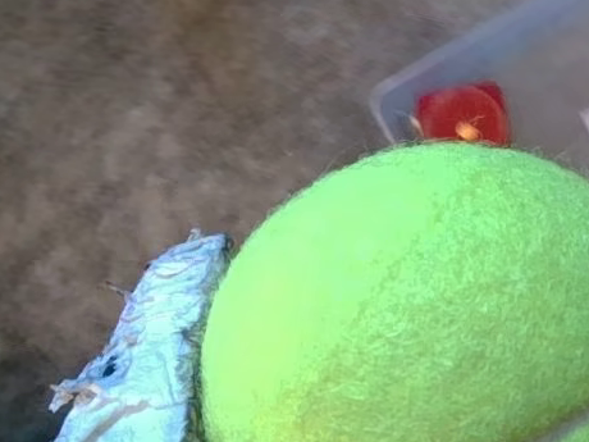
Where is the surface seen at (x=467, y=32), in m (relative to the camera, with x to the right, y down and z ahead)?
(0.108, -0.114, 0.514)

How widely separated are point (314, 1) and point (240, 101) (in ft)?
0.25

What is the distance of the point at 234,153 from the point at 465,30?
0.532 feet

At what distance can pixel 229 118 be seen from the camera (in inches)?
21.08

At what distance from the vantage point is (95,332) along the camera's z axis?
55.7 cm

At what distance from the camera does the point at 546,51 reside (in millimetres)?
505

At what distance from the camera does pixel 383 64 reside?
1.710ft

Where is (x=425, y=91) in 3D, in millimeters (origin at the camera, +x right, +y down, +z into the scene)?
(82, -78, 514)

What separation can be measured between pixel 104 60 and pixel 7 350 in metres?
0.20

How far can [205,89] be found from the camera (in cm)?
53.6

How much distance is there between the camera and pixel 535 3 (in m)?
0.51

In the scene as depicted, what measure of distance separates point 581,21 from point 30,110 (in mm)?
349

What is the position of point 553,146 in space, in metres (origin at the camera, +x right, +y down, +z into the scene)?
(0.162, -0.046, 0.508)

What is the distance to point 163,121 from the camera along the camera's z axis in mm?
541

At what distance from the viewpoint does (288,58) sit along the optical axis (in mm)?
528

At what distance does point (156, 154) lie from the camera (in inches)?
21.37

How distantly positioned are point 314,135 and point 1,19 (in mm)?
208
